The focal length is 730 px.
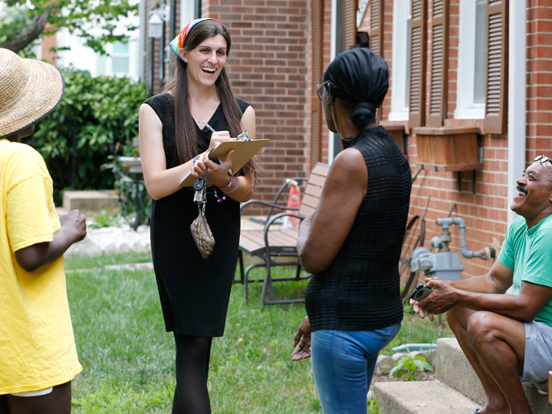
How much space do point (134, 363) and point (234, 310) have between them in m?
1.42

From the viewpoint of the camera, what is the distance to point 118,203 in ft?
40.8

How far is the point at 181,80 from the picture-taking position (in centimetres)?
289

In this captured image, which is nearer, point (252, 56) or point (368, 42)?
point (368, 42)

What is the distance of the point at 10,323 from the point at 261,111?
23.0 feet

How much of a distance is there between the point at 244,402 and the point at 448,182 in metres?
2.61

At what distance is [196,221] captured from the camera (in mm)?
2636

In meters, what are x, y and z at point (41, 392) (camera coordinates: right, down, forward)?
(-0.69, 0.55, 2.15)

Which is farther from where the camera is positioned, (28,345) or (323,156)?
(323,156)

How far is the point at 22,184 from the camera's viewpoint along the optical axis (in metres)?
2.06

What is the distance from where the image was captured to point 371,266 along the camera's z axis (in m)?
2.13

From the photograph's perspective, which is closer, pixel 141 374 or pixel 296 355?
pixel 296 355

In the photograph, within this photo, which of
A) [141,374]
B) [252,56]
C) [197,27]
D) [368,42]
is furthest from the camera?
[252,56]

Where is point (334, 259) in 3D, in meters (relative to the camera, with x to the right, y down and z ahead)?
(0.17, 0.15, 2.14)

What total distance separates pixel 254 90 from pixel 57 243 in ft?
22.6

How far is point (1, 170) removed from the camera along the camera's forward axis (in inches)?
81.5

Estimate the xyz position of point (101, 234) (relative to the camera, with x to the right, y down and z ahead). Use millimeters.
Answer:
(-2363, 379, 9895)

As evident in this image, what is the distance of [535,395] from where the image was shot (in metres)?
2.97

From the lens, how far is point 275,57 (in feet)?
29.1

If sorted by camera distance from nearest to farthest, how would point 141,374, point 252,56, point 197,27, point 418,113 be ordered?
point 197,27
point 141,374
point 418,113
point 252,56

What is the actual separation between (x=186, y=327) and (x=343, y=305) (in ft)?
2.87

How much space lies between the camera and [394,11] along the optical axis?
6.82 meters

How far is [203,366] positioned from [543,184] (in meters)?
1.50
